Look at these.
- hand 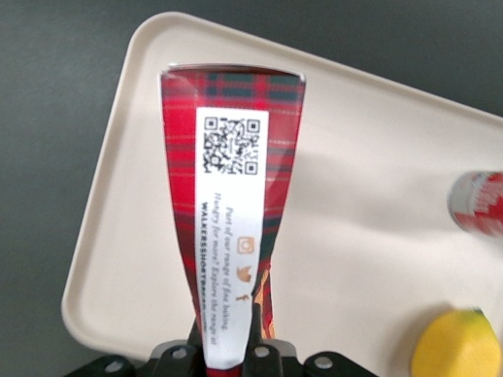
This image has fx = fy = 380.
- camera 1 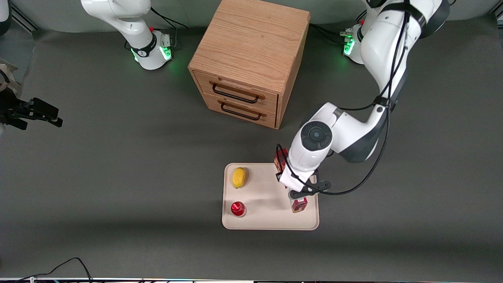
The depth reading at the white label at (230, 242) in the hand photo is 4.2 in.
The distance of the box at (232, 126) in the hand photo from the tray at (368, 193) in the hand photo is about 9.2 in.
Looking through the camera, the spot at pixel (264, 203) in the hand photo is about 4.1 in away.
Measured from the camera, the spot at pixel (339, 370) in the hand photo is 4.1 in away.
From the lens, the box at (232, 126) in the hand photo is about 4.0 in away.
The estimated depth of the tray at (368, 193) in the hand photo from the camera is 12.3 in.
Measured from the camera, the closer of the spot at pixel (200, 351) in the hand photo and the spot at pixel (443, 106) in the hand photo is the spot at pixel (200, 351) in the hand photo.
